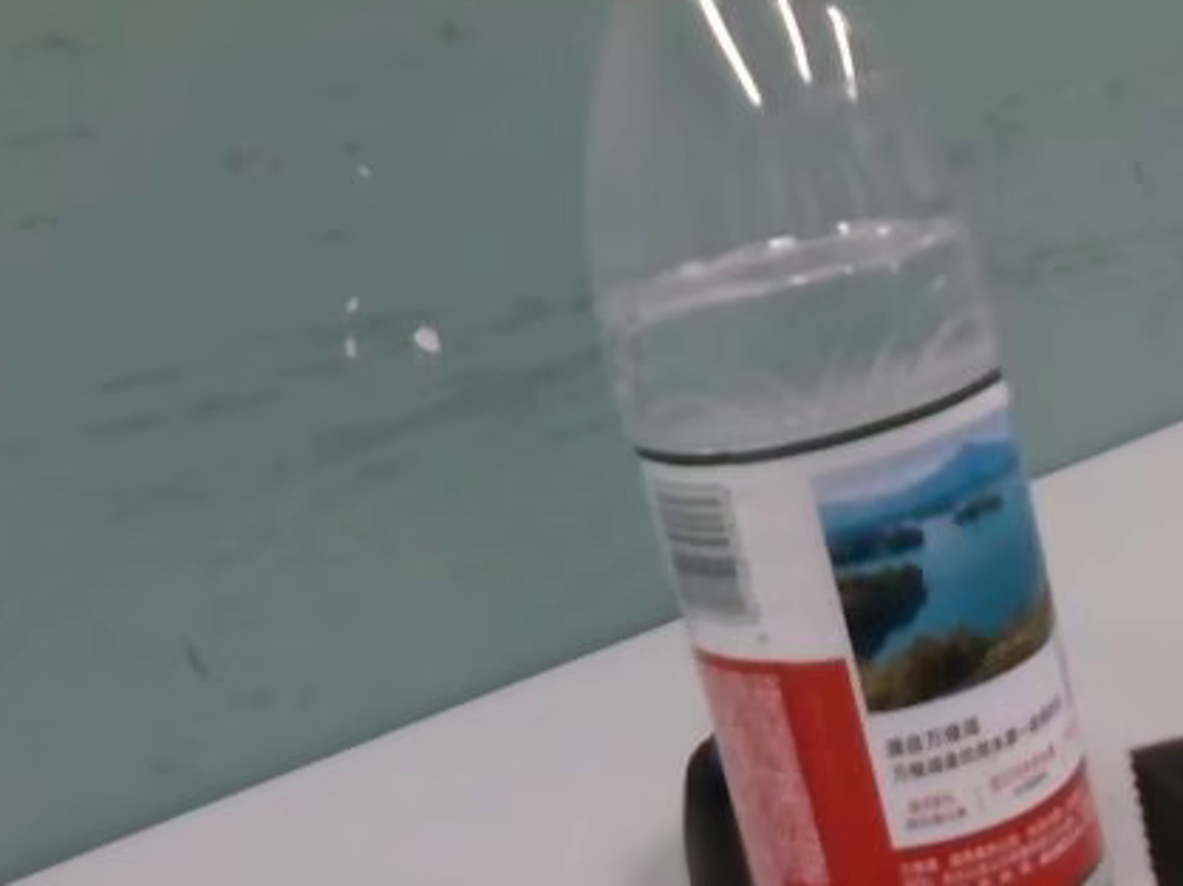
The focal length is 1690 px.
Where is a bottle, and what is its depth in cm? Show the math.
Location: (799, 341)
Endpoints: (645, 476), (1005, 399)
Span in pixels = sqrt((1005 - 645)**2 + (476 - 399)**2) = 368 px
Physical span ~ 5.9 cm
Depth = focal length * physical span / span in pixels = 1690 * 5.9 / 368 = 27.1 cm
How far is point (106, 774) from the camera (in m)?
0.549
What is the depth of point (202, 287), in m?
0.537
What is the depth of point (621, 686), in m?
0.563
